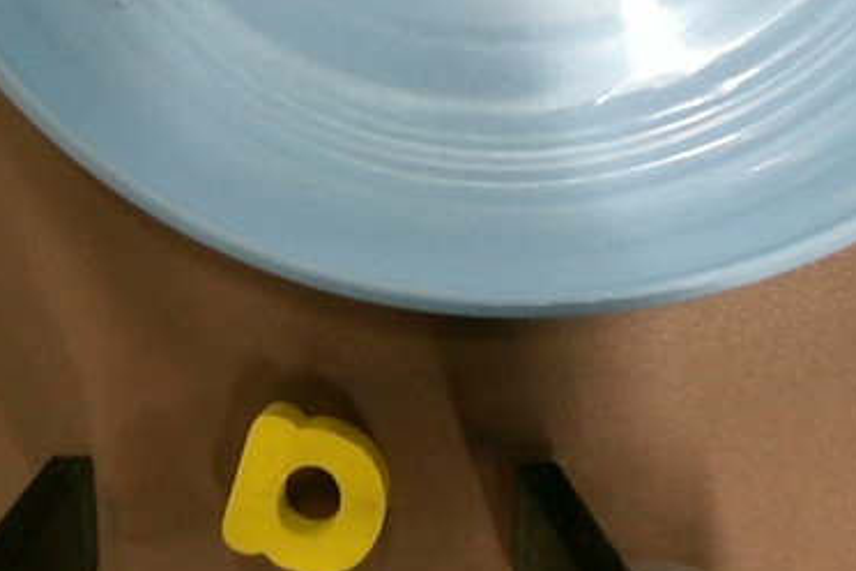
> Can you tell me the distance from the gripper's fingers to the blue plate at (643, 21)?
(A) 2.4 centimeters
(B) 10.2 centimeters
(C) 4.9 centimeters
B
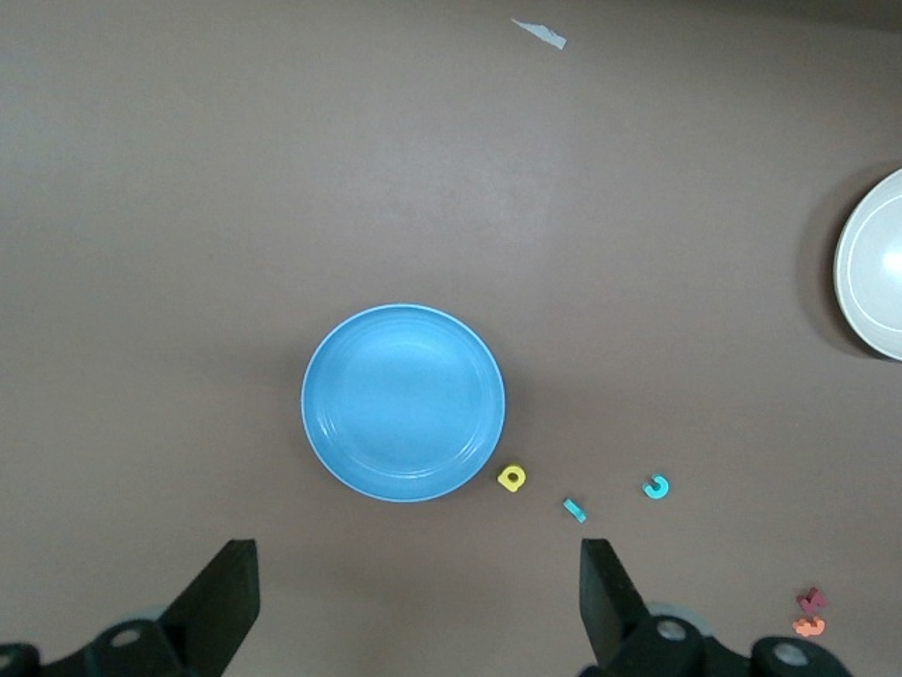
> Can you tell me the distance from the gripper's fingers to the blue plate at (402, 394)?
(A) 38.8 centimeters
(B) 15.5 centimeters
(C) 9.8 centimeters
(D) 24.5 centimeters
A
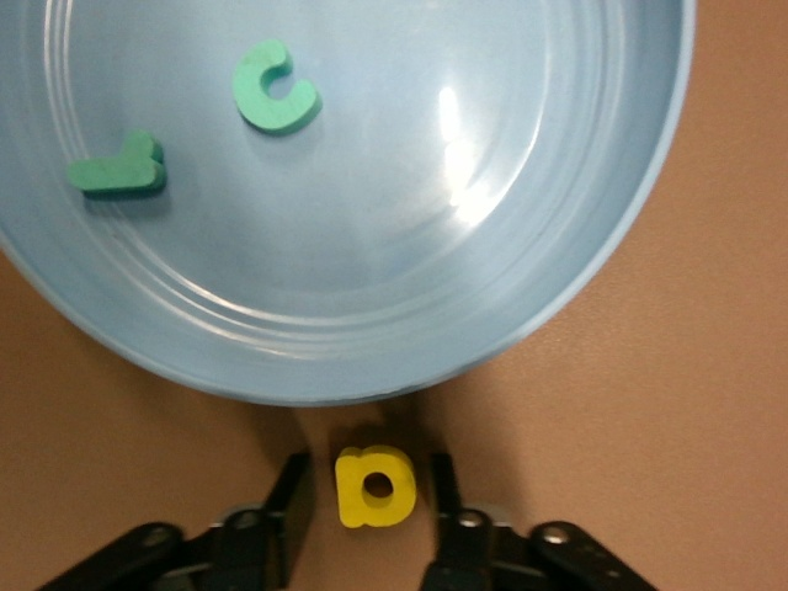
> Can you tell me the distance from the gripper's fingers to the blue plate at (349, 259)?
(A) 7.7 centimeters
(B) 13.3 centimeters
A
